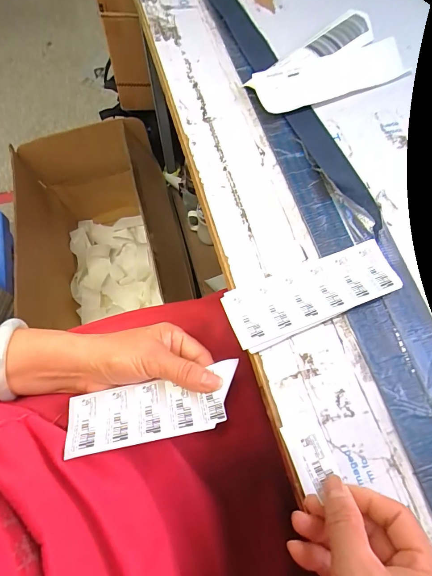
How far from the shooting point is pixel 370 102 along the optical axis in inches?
16.38

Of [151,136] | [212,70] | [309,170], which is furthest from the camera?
[151,136]

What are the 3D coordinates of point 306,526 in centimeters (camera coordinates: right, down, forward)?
(6.1, 16.1, 23.0)

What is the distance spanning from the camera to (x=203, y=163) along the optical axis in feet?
1.258

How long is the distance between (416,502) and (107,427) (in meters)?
0.244

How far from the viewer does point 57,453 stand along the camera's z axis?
0.845ft

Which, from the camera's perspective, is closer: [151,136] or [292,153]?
[292,153]

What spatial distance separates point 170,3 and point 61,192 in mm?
693

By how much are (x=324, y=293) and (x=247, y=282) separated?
0.228 ft

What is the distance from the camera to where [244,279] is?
1.051 feet

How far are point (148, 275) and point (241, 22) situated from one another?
70.8 cm

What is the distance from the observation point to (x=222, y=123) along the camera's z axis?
405 mm

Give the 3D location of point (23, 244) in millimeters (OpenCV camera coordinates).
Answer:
(-535, -122, 953)

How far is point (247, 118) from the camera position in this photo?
406 mm

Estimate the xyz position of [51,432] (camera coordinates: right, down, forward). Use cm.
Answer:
(-13.0, 11.5, 27.1)

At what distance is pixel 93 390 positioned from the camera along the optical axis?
29.3 cm

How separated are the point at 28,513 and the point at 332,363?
0.244 meters

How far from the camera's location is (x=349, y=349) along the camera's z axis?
0.304m

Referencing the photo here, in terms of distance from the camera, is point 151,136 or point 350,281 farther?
point 151,136

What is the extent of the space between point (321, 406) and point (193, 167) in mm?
276

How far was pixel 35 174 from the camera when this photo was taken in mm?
886

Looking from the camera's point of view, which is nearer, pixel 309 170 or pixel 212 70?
pixel 309 170

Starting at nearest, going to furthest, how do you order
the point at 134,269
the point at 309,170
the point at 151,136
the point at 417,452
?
the point at 417,452
the point at 309,170
the point at 151,136
the point at 134,269
